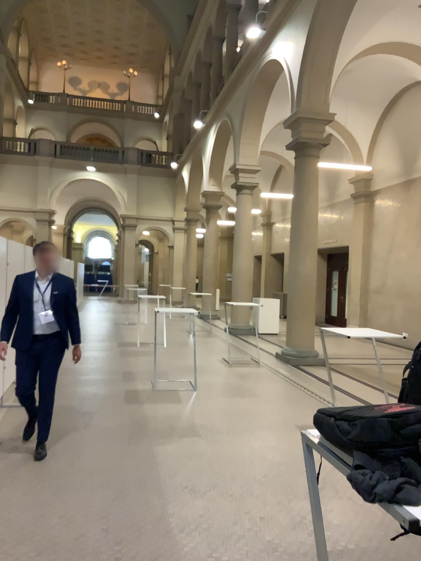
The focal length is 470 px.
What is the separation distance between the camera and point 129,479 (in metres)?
3.57

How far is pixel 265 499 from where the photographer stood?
3332mm

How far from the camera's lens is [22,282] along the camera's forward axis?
4098mm

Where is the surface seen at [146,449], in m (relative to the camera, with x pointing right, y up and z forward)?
(-0.56, -1.56, 4.19)

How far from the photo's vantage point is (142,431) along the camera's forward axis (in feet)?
15.1

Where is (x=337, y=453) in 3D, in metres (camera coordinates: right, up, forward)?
(0.35, -0.49, 1.28)

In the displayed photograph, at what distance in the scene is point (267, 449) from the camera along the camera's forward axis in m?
4.27

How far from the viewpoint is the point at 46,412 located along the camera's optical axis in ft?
13.4

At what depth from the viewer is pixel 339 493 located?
3.54 metres

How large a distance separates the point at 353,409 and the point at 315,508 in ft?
3.22

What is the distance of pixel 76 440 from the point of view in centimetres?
432

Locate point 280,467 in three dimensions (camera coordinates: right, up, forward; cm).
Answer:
(59, -159, 390)

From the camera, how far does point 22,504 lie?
3.18 metres

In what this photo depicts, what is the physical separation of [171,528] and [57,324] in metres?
1.93
